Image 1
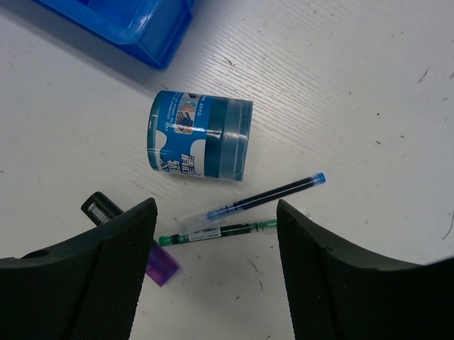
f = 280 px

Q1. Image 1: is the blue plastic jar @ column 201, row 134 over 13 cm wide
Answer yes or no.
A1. no

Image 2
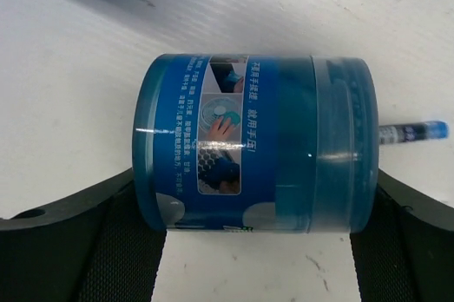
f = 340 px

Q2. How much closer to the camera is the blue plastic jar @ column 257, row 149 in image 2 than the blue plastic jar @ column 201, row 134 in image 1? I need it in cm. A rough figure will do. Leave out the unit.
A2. 10

